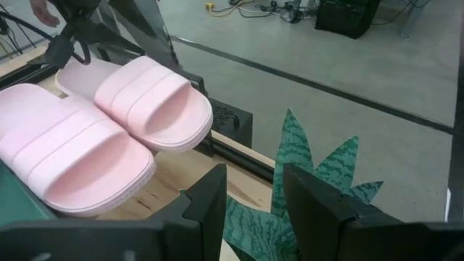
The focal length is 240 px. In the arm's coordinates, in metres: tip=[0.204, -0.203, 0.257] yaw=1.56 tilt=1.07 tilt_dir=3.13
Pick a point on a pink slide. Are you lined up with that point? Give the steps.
Pink slide: pixel (73, 155)
Going straight down, the gripper lands at: (248, 230)
Gap right in the image ≈ -0.158 m
Gap up in the image ≈ 0.066 m
Image right, in the arm's axes = (cos(yaw), sin(yaw)) = (cos(1.56), sin(1.56)) = (0.011, 1.000)
Image up, in the arm's axes = (-sin(yaw), cos(yaw)) = (-1.000, 0.011)
Move = gap right × image right + gap up × image up = -0.158 × (0.011, 1.000) + 0.066 × (-1.000, 0.011) = (-0.068, -0.157) m
Goal = tip + move = (0.204, -0.203) + (-0.068, -0.157) = (0.136, -0.360) m
Length of the move = √((-0.068)² + (-0.157)²) = 0.171 m
Lined up (within 0.02 m)? 0.171 ≥ 0.02, so no
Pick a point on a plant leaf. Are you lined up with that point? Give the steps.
Plant leaf: pixel (293, 153)
Going straight down, the gripper lands at: (248, 230)
Gap right in the image ≈ 0.047 m
Gap up in the image ≈ 0.074 m
Image right, in the arm's axes = (cos(yaw), sin(yaw)) = (cos(1.56), sin(1.56)) = (0.011, 1.000)
Image up, in the arm's axes = (-sin(yaw), cos(yaw)) = (-1.000, 0.011)
Move = gap right × image right + gap up × image up = 0.047 × (0.011, 1.000) + 0.074 × (-1.000, 0.011) = (-0.073, 0.048) m
Goal = tip + move = (0.204, -0.203) + (-0.073, 0.048) = (0.131, -0.155) m
Length of the move = √((-0.073)² + 0.048²) = 0.087 m
Lined up (within 0.02 m)? 0.087 ≥ 0.02, so no
